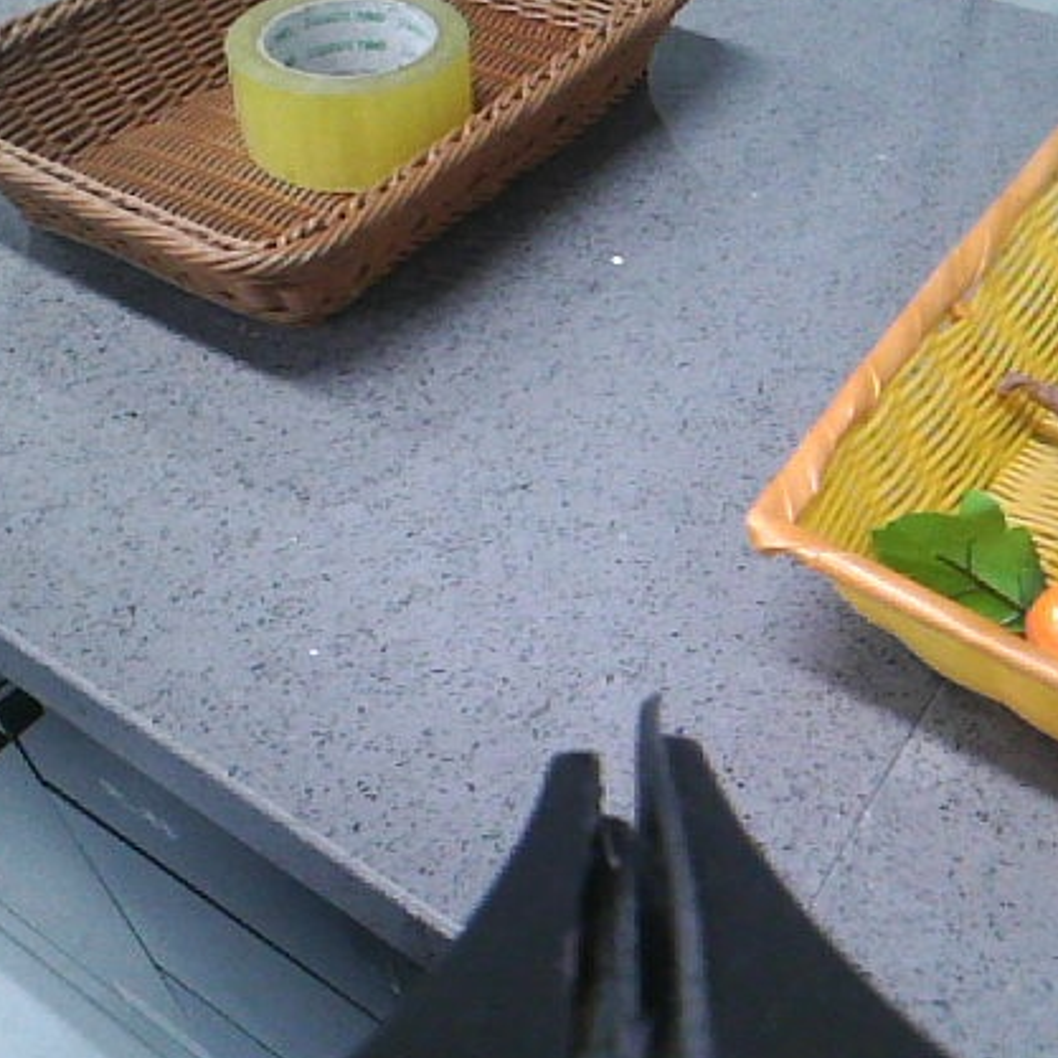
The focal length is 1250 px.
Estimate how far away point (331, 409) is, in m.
0.494
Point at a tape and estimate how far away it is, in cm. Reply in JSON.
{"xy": [351, 74], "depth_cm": 59.7}
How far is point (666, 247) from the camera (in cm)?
56.9
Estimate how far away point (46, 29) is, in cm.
58.7
